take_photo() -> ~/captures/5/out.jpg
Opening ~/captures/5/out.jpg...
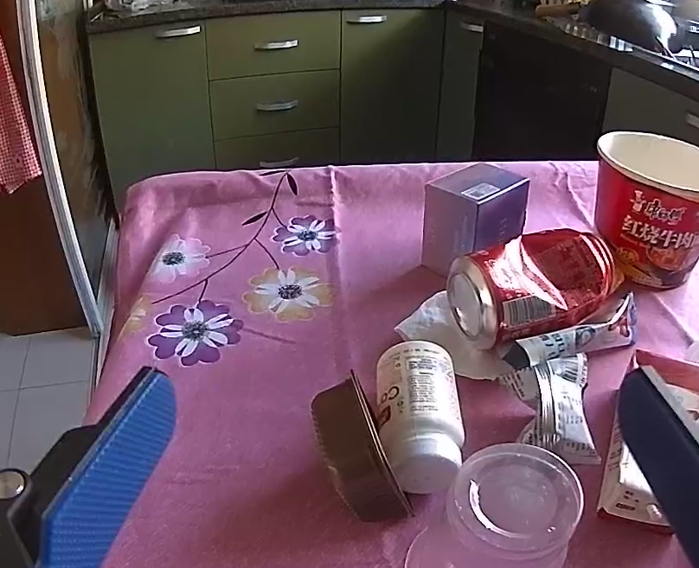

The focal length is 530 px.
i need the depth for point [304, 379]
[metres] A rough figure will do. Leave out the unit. 0.36
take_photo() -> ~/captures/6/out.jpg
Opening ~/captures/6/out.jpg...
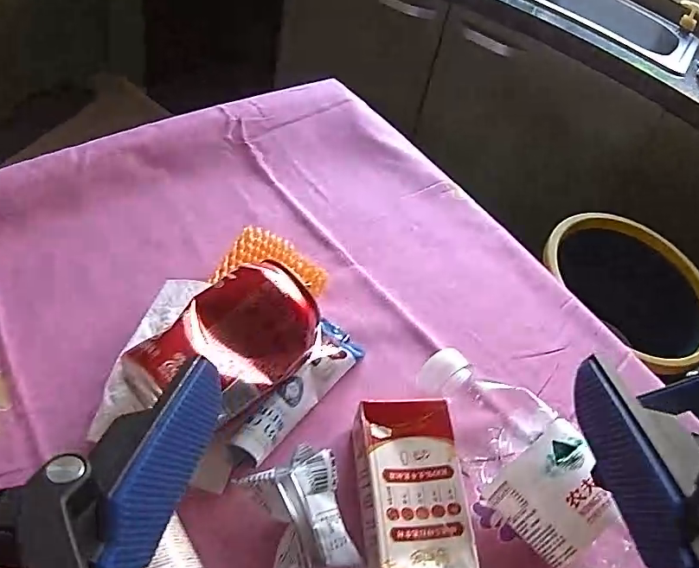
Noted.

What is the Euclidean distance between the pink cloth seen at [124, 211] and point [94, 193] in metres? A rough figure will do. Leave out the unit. 0.03
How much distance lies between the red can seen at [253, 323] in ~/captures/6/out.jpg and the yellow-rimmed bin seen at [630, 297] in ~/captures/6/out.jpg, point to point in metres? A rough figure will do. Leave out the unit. 0.53
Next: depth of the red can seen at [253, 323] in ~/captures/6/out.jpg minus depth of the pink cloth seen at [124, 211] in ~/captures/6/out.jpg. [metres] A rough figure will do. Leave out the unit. -0.12
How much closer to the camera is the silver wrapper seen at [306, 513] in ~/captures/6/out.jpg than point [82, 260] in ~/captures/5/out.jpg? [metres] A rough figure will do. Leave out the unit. 1.08
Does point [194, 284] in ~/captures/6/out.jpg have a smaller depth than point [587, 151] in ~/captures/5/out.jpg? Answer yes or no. Yes.
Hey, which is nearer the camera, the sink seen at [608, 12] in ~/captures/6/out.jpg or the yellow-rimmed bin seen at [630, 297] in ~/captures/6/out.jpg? yellow-rimmed bin
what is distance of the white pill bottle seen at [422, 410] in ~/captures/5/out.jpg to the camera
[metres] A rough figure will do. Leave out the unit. 0.27
